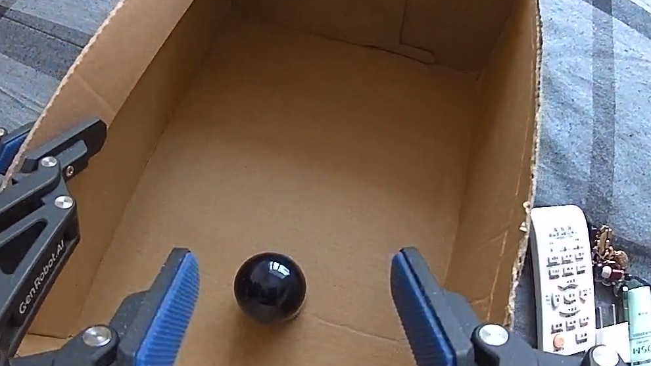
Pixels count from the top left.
Is the dark glossy ball to the right of the white remote or to the left of it, in the image? Format: JSON -> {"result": "left"}
what move in the camera's directions, left/right, up/down and forward/back, gets the open cardboard box at pixel (529, 117) to where the white remote at pixel (565, 271) is? (Unit: centimeters) Use signs: + is right and up and forward. Format: JSON -> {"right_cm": 6.8, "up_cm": -9.2, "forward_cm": 5.0}
With the small trinket as the goal, is the required motion of the dark glossy ball to the left or to the right in the image? Format: JSON -> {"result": "right"}
In this photo, which way must the open cardboard box at pixel (529, 117) travel vertically to reach the small trinket: up or down? Format: JSON -> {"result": "down"}
To head to the open cardboard box at pixel (529, 117), should the dark glossy ball move down or up in the image? Format: JSON -> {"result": "up"}
